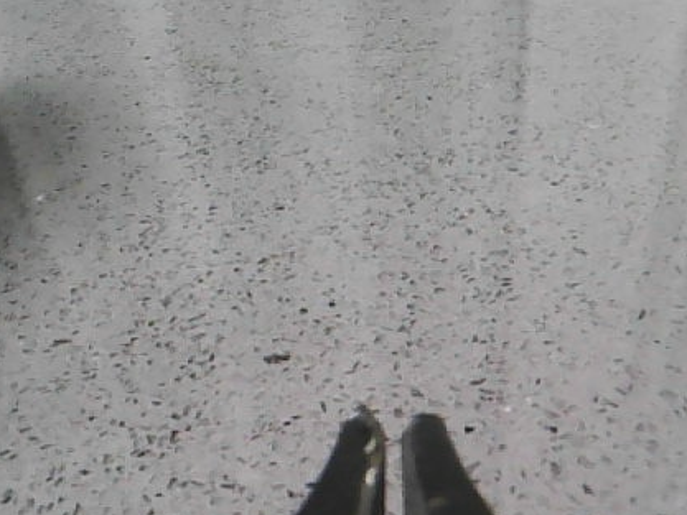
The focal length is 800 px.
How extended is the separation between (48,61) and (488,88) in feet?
0.618

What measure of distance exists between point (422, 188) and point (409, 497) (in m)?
0.170

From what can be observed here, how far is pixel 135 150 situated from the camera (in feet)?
0.930

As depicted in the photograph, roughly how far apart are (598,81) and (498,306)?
0.140 metres

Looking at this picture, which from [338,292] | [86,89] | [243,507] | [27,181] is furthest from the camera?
[86,89]

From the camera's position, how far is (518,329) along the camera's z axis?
0.196 m

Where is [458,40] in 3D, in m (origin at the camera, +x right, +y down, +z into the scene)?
(0.049, -0.093, 0.344)

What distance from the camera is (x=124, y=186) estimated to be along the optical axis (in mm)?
264

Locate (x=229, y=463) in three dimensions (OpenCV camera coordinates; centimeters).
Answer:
(-2.4, 4.3, 17.1)

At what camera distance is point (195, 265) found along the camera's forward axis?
22.7 centimetres

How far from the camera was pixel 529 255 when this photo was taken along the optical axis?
0.219 meters

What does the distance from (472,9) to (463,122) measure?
0.368ft

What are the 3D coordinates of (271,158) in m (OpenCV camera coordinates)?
(-0.024, -0.033, 0.273)

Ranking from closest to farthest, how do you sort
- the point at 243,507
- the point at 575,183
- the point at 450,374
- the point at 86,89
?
the point at 243,507
the point at 450,374
the point at 575,183
the point at 86,89

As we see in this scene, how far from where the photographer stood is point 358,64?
33.0 cm

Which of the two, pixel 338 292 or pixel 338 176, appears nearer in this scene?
pixel 338 292

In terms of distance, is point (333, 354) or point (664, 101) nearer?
point (333, 354)

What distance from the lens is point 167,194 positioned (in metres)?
0.259

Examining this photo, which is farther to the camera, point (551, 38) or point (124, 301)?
point (551, 38)

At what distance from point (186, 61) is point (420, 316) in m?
0.191

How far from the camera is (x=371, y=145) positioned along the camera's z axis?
275 mm

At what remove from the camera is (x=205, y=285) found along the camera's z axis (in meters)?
0.220
